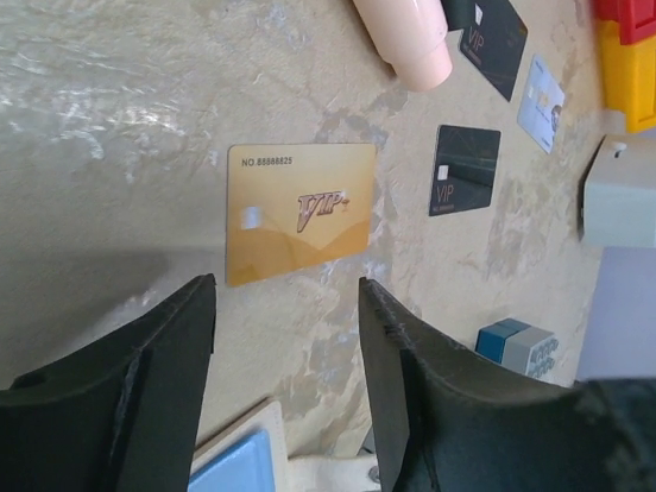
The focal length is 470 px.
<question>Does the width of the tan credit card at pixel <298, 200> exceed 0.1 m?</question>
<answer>no</answer>
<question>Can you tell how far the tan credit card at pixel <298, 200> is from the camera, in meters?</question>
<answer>0.194 m</answer>
